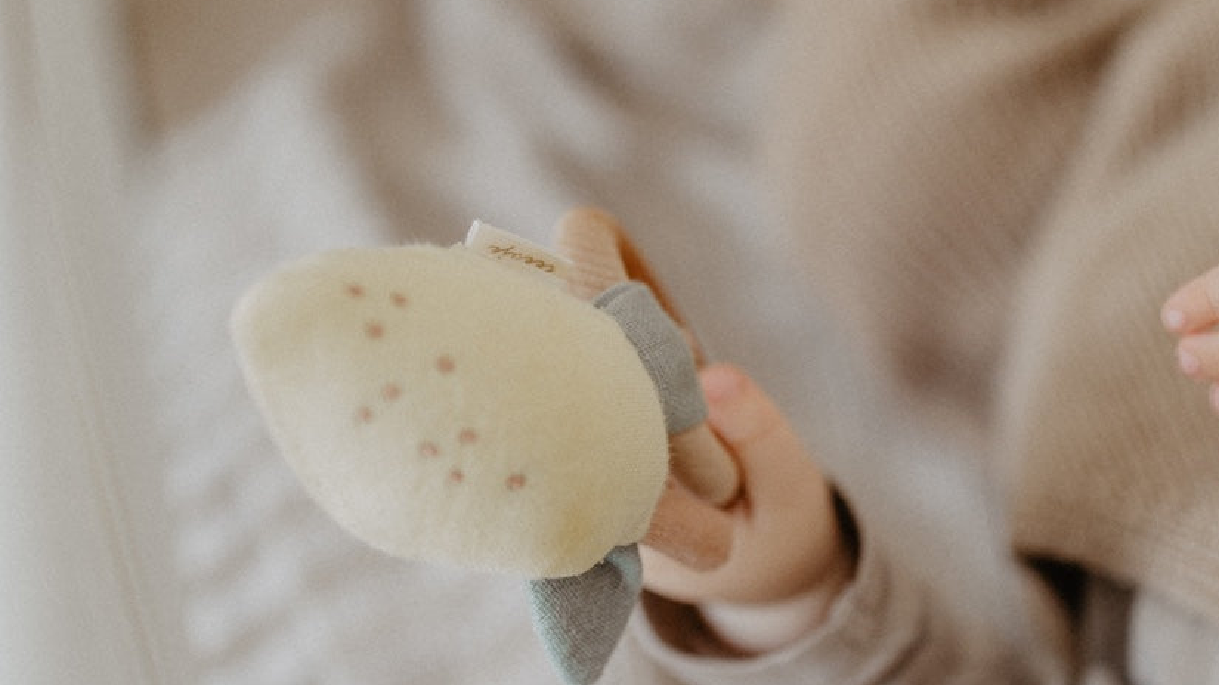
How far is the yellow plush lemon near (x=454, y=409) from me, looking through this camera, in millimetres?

Somewhere near 587 millimetres.

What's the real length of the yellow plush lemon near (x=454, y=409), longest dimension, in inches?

Around 3.3 inches long.

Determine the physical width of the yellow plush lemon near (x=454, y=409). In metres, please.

Roughly 0.057 metres.

